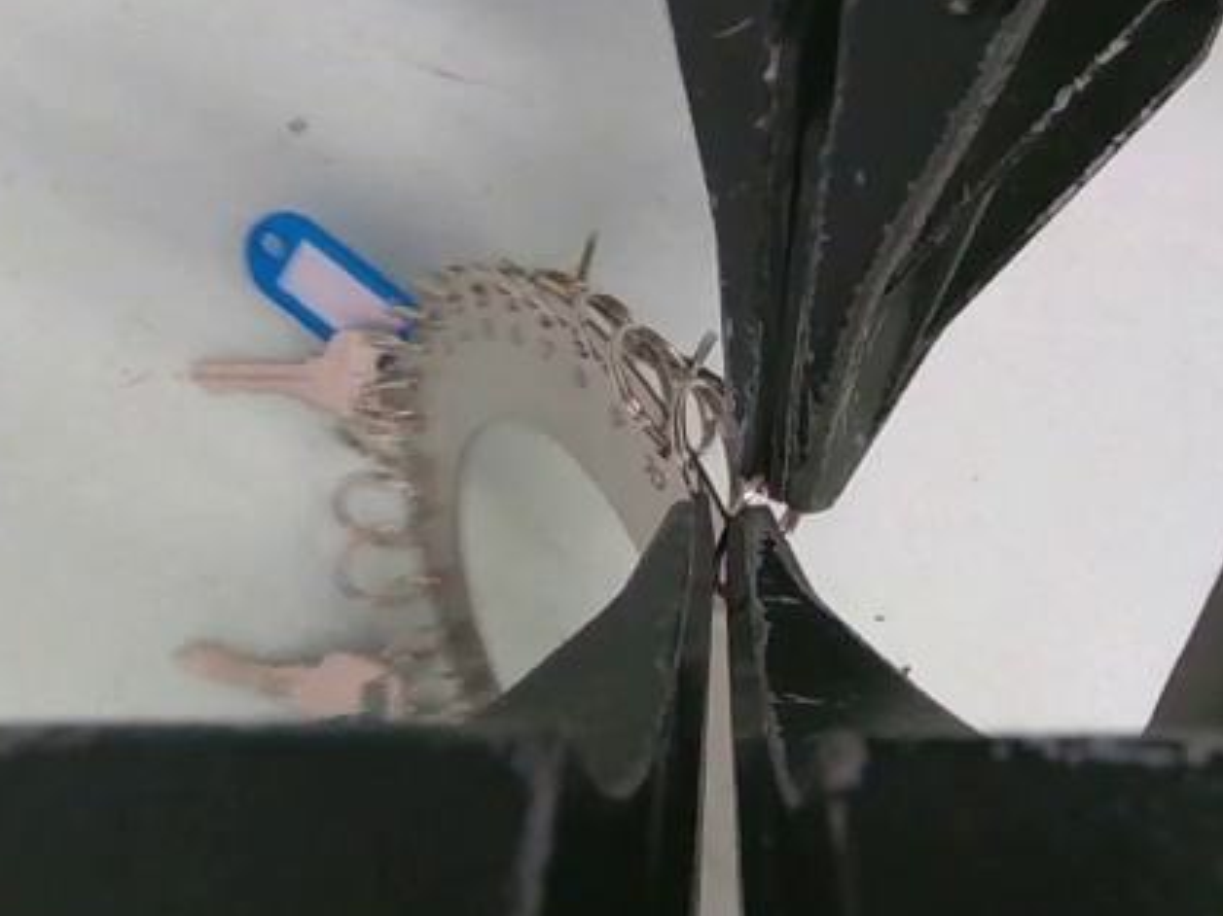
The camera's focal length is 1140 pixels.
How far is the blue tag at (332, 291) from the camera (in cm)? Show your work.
Actual size ≈ 3.8 cm
Edge pixels: (253, 231), (380, 328)
Apparent size = √((380 − 253)² + (328 − 231)²) = 160 px
Depth = focal length × actual size / apparent size = 1140 × 3.8 / 160 = 27.1 cm
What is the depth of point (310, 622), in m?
0.268
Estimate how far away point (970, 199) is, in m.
0.129
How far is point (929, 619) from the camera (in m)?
0.277
